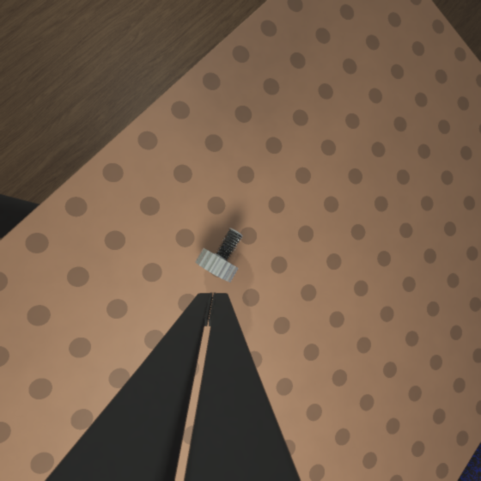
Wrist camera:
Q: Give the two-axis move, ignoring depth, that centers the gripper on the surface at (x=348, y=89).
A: Right 0.183 m and up 0.208 m.
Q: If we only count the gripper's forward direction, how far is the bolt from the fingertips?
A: Roughly 0.102 m.
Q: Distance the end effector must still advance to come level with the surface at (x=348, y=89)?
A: Roughly 0.230 m.
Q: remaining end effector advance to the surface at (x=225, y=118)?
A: Roughly 0.193 m.
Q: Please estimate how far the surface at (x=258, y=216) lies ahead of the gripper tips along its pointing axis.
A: Roughly 0.168 m.
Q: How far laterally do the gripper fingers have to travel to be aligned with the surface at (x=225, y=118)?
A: Right 0.004 m.
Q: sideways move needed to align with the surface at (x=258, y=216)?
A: Right 0.048 m.
